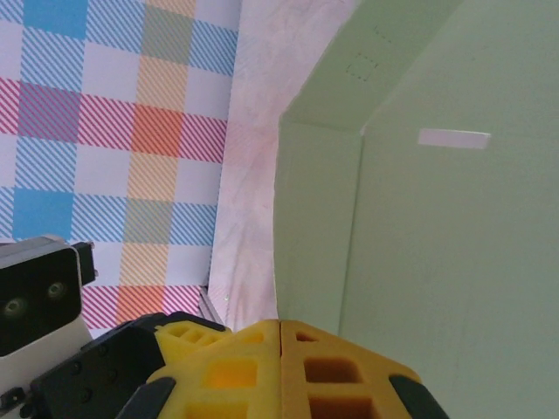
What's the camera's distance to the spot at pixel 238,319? about 494 millimeters
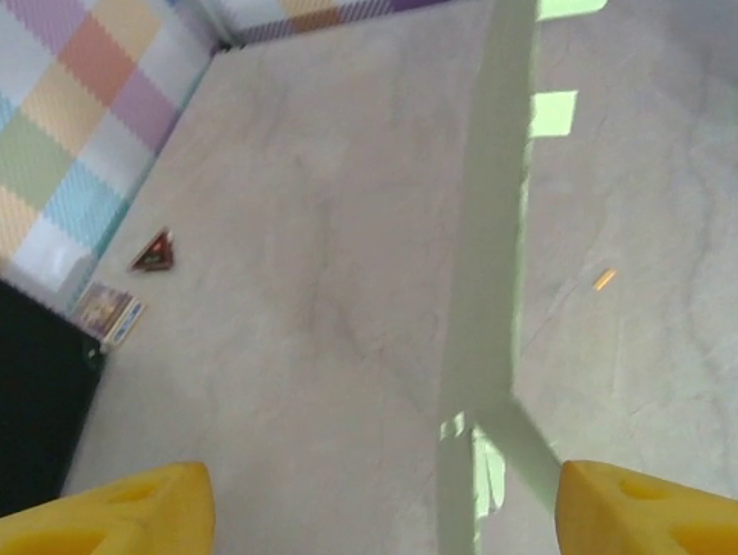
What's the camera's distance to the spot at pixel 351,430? about 482 millimeters
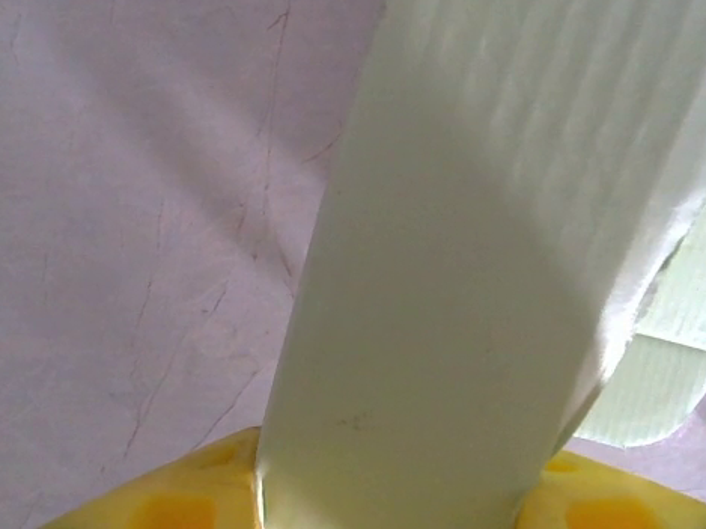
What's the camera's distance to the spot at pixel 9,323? about 201 millimeters
